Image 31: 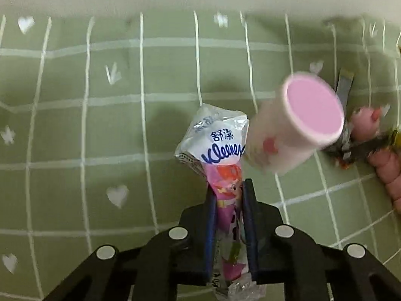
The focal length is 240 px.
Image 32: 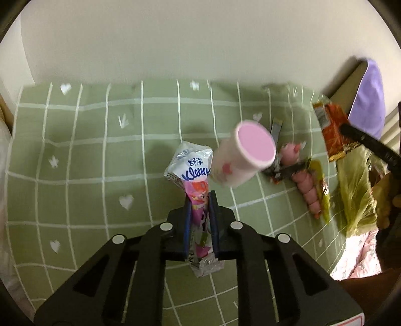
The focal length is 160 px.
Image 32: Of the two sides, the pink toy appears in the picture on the right.
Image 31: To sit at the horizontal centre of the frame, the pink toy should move left.
